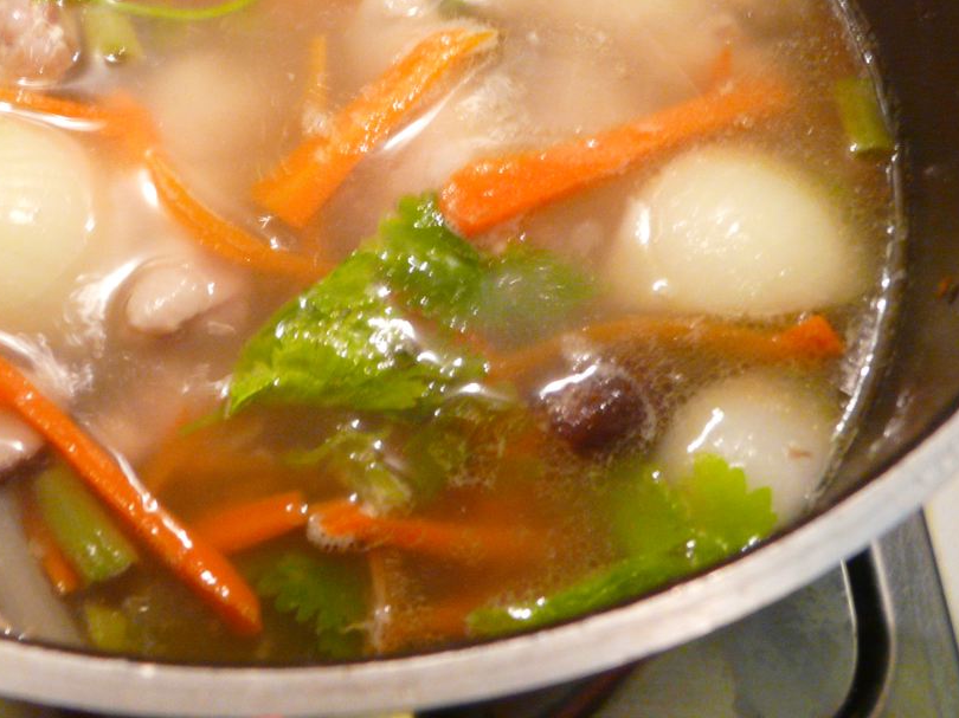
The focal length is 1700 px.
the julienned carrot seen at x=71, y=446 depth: 287 mm
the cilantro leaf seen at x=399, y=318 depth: 300 mm
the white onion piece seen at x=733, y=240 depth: 313 mm
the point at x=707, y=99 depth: 334 mm
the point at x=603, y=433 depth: 289 mm
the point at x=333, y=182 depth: 320 mm
